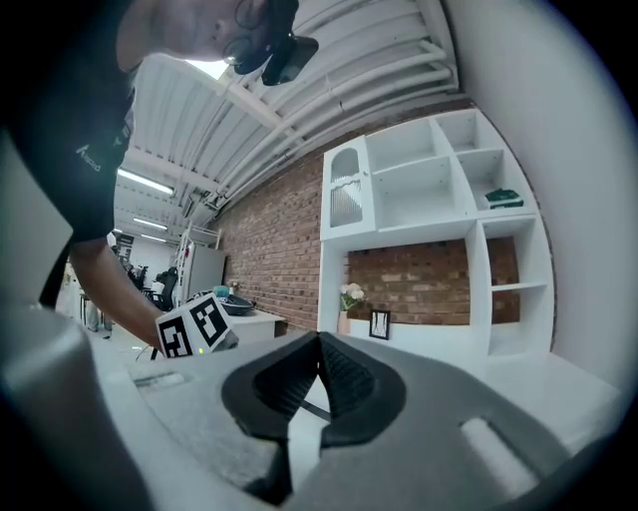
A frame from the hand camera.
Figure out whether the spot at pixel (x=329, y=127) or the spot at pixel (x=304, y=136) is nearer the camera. spot at pixel (x=329, y=127)
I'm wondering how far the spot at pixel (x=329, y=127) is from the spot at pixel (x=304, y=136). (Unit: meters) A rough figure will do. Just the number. 0.4
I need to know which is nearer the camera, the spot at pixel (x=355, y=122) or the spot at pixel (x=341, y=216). spot at pixel (x=341, y=216)
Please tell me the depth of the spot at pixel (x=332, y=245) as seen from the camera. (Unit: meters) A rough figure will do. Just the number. 0.9
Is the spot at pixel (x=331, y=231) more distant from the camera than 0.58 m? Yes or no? Yes.
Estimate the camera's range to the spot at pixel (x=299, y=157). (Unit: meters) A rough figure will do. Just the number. 1.8
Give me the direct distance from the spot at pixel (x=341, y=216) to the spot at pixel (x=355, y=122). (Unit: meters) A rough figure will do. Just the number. 1.3
